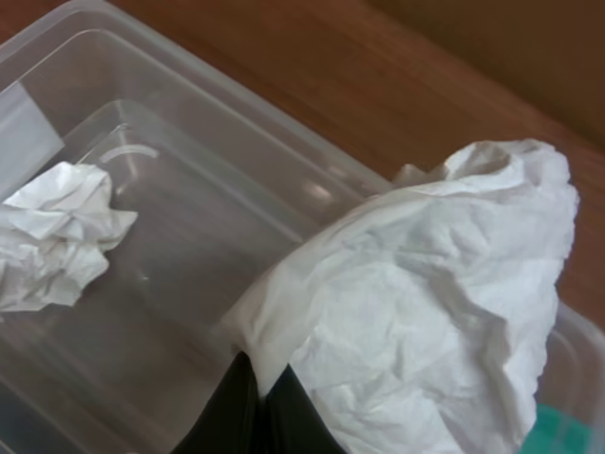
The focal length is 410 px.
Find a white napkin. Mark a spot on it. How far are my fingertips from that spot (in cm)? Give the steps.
Where the fingertips would meet: pixel (258, 373), depth ≈ 9.5 cm
White napkin: pixel (35, 260), depth ≈ 22.6 cm
Ahead = object depth - fingertip depth = 22.6 - 9.5 = 13.1 cm
Right of the fingertips ≈ -12.4 cm
Down from the fingertips ≈ -1.6 cm
Distance = √(ahead² + right² + down²) = √(13.1² + (-12.4)² + (-1.6)²) = 18.1 cm
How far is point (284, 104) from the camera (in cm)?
32.8
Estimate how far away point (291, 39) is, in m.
0.35
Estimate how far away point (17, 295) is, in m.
0.23
